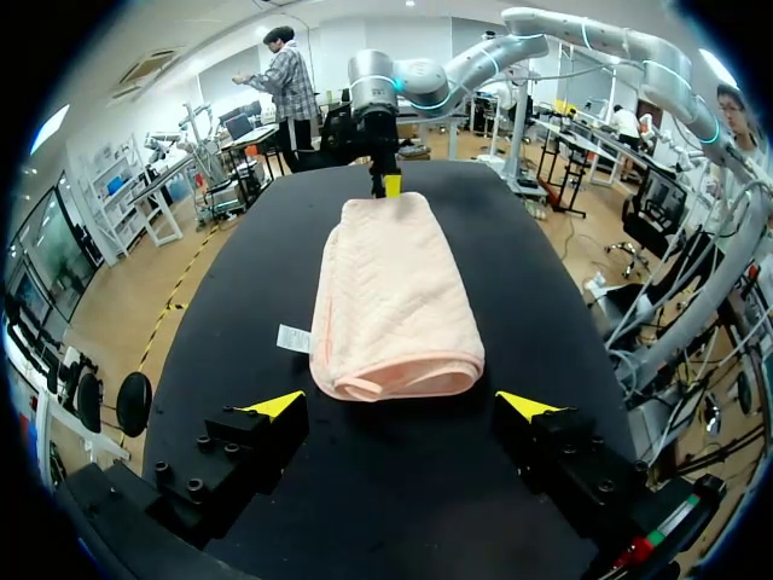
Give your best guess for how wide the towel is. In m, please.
0.196
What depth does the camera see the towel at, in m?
0.281
